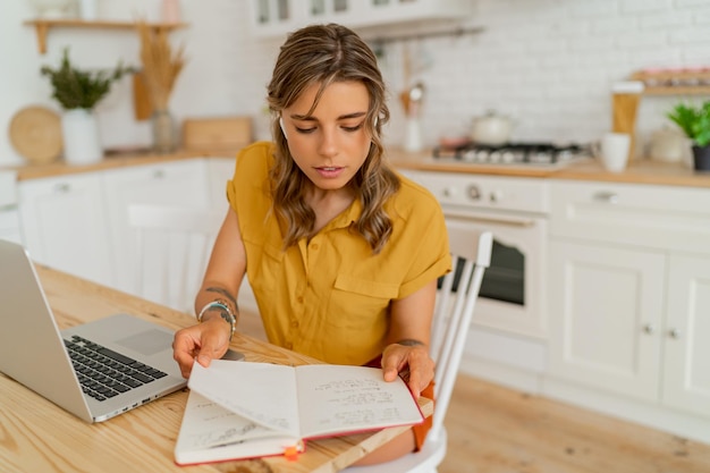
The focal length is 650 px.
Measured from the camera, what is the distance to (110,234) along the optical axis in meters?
3.47

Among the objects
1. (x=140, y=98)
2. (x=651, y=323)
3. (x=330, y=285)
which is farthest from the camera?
(x=140, y=98)

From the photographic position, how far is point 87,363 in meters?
1.12

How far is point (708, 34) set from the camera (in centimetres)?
255

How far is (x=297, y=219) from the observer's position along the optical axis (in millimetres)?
1423

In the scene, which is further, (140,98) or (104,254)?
(140,98)

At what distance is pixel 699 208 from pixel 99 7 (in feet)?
11.8

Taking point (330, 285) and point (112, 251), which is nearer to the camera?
point (330, 285)

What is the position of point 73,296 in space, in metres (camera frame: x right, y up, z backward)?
(-0.64, -0.14, -1.49)

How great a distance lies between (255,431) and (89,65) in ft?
12.1

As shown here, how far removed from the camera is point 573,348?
2.59 m

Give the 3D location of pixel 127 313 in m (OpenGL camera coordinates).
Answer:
(-0.48, -0.16, -1.37)

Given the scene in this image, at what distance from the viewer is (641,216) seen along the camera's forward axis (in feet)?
7.63

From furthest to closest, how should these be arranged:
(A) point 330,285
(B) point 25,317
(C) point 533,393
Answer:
1. (C) point 533,393
2. (A) point 330,285
3. (B) point 25,317

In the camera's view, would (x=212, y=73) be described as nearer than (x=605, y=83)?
No

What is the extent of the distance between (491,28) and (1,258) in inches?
109

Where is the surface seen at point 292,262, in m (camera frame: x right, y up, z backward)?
(-0.14, -0.06, -1.43)

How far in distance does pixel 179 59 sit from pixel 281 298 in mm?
2925

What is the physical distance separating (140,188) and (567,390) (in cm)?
241

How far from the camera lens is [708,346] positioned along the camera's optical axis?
2236 millimetres

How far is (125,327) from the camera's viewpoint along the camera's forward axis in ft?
4.23

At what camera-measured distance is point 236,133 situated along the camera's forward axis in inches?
162

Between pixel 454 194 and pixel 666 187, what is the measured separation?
32.9 inches
